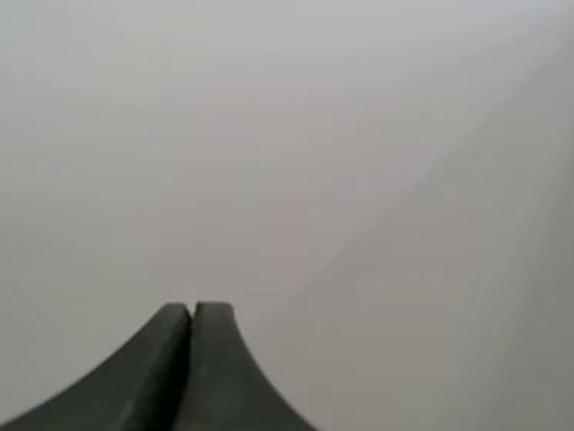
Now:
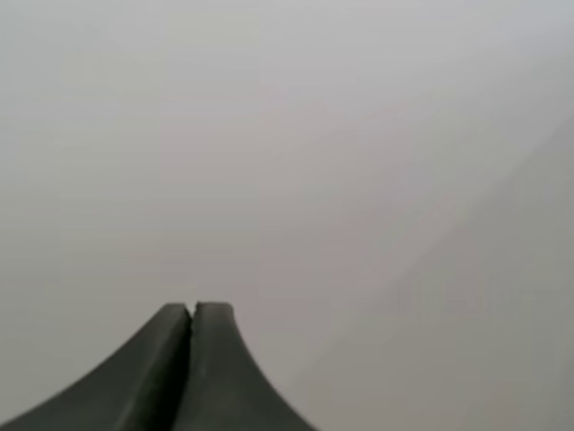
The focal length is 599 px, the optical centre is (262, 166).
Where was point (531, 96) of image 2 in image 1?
[445, 96]
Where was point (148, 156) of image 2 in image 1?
out of view
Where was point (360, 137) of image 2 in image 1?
[244, 137]
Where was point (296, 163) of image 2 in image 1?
[158, 169]
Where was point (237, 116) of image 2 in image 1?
[78, 101]
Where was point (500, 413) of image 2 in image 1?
out of view
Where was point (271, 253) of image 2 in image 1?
[120, 286]
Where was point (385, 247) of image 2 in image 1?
[267, 275]
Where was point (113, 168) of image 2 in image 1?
out of view
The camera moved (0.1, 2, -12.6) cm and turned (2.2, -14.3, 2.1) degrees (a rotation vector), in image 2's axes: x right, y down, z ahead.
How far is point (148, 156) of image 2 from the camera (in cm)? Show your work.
Match in image 1: out of view, so can't triangulate
Depth ≈ 50.1 cm
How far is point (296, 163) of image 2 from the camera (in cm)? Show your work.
Match in image 1: (158, 169)
Lens distortion: small
Without the rotation = (158, 169) rotated by (-2.2, 14.3, -2.1) degrees = (309, 193)
Shift in y = 193 - 163 = 30 px
Pixels from centre = 193 - 166 = 27 px
Depth = (focal length × move down - pixels from centre × move ahead) / shift = (599 × 2 - 27 × (-12.6)) / 30 = (1198 - (-340.2)) / 30 = 1538.2 / 30 = 51.3 cm
